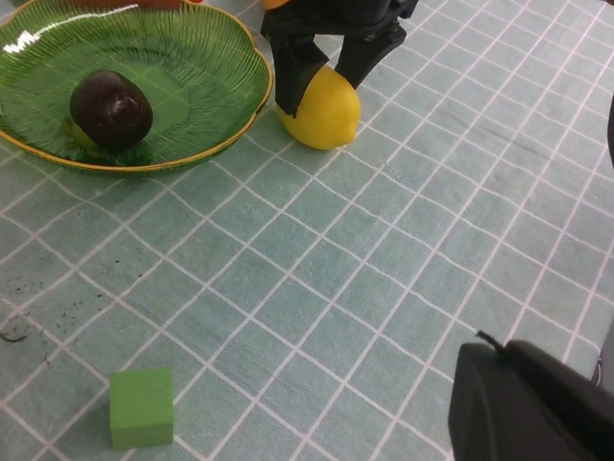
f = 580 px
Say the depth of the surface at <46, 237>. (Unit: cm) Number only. 40.1
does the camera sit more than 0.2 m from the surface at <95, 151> yes
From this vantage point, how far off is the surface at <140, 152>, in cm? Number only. 46.4
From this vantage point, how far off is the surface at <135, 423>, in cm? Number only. 30.3
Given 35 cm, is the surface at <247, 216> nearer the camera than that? no
